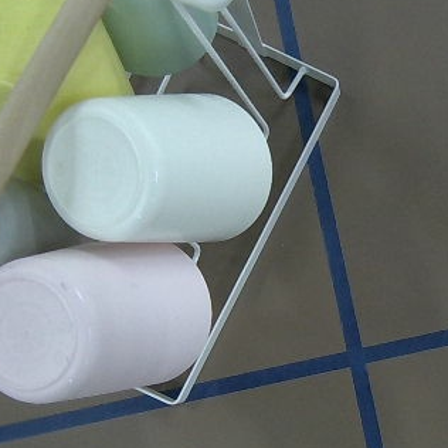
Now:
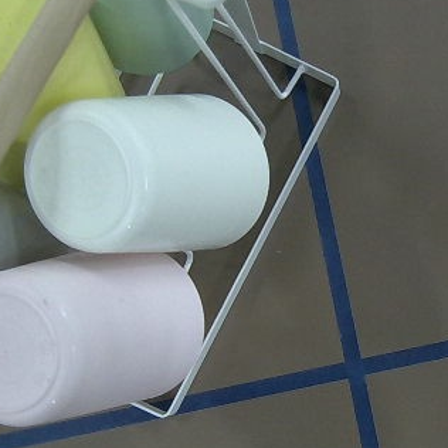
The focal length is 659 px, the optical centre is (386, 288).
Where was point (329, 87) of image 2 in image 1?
[329, 87]
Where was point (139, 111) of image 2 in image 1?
[149, 108]
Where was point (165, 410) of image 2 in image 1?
[174, 398]
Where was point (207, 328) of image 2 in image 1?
[214, 318]
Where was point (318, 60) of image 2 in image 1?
[318, 61]
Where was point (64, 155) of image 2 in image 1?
[80, 149]
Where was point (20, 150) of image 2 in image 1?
[38, 147]
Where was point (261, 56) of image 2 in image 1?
[264, 58]
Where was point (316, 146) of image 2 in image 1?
[318, 145]
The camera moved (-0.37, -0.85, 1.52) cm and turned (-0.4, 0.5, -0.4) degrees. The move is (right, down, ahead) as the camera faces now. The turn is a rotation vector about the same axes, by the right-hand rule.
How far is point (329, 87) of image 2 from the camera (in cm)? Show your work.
In image 1: (329, 87)
Lens distortion: small
Corrected for the turn = (329, 87) rotated by (0.4, -0.5, 0.4) degrees = (324, 81)
Shift in y = 81 - 87 = -6 px, too small to triangulate
Depth ~ 41.3 cm
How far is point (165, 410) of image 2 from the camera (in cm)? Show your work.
In image 1: (174, 398)
Lens distortion: small
Corrected for the turn = (174, 398) rotated by (0.4, -0.5, 0.4) degrees = (167, 392)
Shift in y = 392 - 410 = -18 px
Pixels from centre = 392 - 288 = 104 px
Depth = (focal length * move down - pixels from centre * move ahead) / shift = (659 * (-0.85) - 104 * 1.52) / (-18) = (-560.15 - 158.08) / (-18) = -718.23 / (-18) = 39.9 cm
